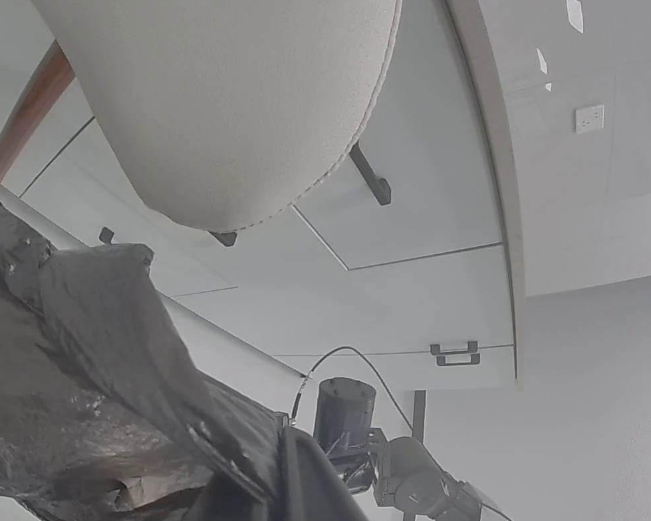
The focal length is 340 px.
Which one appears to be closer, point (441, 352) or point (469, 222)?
point (469, 222)

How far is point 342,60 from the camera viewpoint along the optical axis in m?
0.10

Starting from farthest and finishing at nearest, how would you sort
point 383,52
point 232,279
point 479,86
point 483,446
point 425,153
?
point 483,446 > point 232,279 > point 425,153 > point 479,86 > point 383,52

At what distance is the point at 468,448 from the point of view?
2.19 meters

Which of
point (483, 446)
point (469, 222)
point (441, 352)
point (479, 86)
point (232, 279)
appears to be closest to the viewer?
point (479, 86)

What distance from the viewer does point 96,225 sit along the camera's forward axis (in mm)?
502

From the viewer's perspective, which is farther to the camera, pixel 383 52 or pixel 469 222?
pixel 469 222

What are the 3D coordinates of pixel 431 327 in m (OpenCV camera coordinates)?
(0.209, 0.130, 0.671)

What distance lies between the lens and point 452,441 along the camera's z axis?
2.27 meters

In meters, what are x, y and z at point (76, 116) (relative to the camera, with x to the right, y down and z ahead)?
(-0.276, -0.164, 0.308)

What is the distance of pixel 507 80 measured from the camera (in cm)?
79.1

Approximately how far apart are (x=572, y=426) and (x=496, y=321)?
208.2 cm

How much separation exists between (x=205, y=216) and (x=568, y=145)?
1.16 meters

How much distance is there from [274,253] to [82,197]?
1.014 ft

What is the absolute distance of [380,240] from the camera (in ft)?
1.49

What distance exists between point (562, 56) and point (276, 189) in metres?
0.97

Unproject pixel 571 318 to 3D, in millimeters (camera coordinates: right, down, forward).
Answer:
(1769, 412, 2220)

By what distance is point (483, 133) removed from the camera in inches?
11.47

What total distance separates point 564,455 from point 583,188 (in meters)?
1.82

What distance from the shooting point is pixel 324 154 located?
118 millimetres

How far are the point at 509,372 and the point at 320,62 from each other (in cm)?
99.1

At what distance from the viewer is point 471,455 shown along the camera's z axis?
7.065 ft

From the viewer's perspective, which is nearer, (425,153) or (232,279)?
(425,153)
